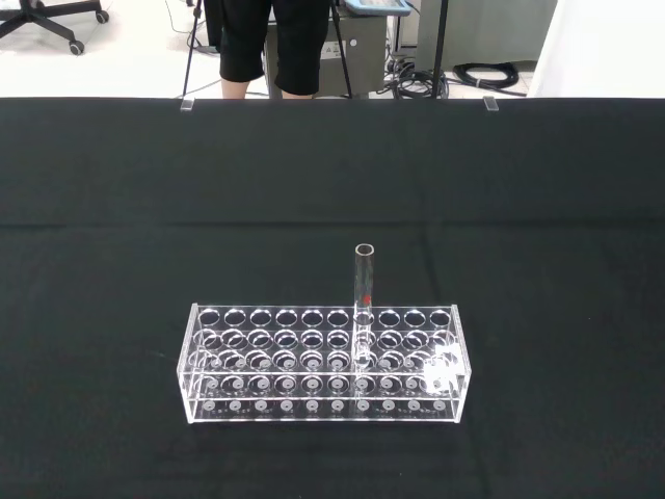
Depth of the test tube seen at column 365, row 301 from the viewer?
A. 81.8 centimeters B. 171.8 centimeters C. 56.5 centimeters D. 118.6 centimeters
C. 56.5 centimeters
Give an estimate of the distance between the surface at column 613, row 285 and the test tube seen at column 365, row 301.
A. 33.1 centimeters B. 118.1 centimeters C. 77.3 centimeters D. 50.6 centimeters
A. 33.1 centimeters
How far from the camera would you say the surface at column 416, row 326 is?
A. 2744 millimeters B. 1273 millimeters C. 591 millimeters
C. 591 millimeters
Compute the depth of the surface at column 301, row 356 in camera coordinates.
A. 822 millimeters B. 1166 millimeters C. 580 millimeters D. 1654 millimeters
C. 580 millimeters
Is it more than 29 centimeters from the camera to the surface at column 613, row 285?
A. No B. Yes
B. Yes
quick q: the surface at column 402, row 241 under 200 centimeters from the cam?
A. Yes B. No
A. Yes
